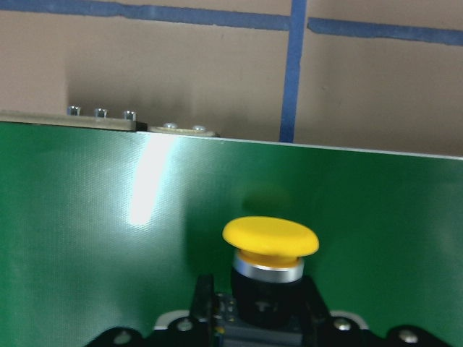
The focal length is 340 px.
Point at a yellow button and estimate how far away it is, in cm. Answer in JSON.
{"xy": [269, 241], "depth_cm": 13.5}
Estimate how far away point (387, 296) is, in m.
0.177
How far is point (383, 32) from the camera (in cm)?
22.8
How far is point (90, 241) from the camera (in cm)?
17.4
